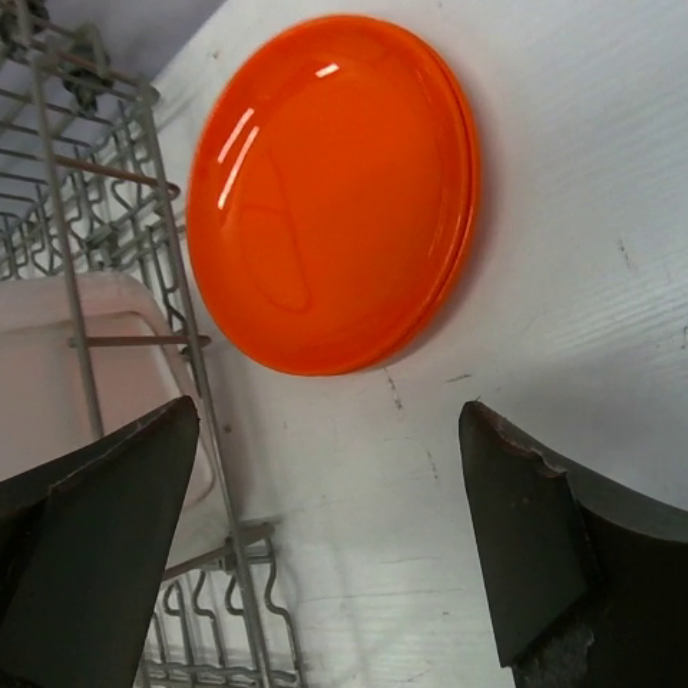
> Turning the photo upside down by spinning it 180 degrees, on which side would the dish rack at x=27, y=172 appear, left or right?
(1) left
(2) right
(2) right
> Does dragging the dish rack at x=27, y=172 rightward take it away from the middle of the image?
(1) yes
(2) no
(2) no
